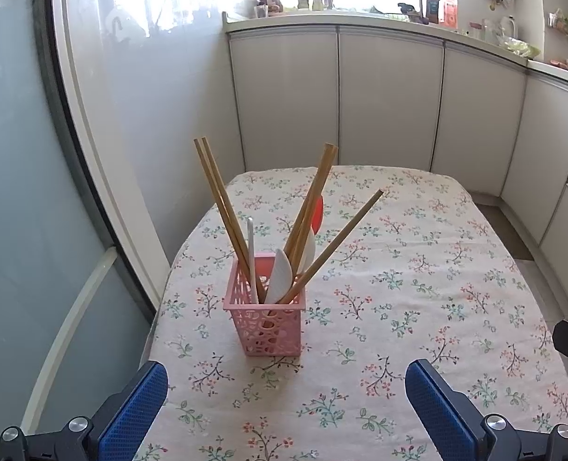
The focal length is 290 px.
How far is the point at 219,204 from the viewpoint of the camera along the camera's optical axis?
284mm

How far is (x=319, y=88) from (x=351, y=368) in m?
1.00

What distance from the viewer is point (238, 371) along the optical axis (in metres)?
0.30

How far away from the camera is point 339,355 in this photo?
313mm

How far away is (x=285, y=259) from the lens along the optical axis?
277 millimetres

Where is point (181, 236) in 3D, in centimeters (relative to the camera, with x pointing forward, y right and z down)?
(72.2, -26.8, 1.0)

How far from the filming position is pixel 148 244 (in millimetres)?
378

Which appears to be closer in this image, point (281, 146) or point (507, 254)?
point (507, 254)

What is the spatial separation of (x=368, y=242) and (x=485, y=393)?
313 millimetres

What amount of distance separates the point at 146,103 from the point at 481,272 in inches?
28.49

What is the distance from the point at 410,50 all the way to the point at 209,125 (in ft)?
2.55

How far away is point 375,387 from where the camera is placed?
10.82 inches

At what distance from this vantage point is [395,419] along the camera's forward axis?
24.1cm

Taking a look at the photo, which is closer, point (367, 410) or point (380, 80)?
point (367, 410)

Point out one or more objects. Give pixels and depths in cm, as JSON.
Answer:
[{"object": "floral tablecloth", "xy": [379, 307], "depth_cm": 36.7}, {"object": "pink perforated holder", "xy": [267, 320], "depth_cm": 27.5}, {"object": "red spoon", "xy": [319, 216], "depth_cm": 30.1}]

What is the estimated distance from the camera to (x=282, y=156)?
1.20 meters

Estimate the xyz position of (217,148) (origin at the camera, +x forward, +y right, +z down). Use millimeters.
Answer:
(940, -225, -285)
